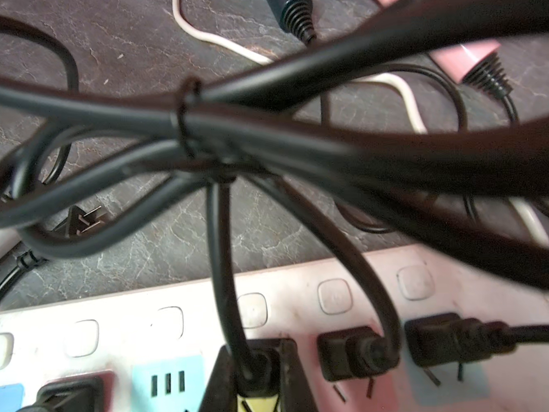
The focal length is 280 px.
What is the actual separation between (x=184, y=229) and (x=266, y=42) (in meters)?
0.18

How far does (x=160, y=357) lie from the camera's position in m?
0.13

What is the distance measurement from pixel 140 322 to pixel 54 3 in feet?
1.06

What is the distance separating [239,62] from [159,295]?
0.629ft

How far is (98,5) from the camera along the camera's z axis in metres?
0.27

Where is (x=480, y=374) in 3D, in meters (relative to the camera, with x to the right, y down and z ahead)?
(0.092, 0.071, 0.130)

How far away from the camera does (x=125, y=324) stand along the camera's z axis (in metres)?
0.13

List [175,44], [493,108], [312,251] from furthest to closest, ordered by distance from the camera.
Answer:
[175,44], [493,108], [312,251]

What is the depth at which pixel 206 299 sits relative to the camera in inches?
5.46

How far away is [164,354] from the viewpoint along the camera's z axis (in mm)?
129

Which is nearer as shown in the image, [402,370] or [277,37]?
[402,370]

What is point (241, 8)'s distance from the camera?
26.8cm

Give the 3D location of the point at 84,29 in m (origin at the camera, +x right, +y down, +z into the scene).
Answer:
(-0.182, -0.157, 0.255)

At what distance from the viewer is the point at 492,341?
11.0 centimetres

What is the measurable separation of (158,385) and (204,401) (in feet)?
0.25

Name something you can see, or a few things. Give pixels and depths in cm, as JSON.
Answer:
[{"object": "strip", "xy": [490, 302], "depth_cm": 14.2}, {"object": "teal socket", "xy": [167, 387], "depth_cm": 12.4}]

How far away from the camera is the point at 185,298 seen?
0.14 m

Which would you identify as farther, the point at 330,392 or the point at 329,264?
the point at 329,264
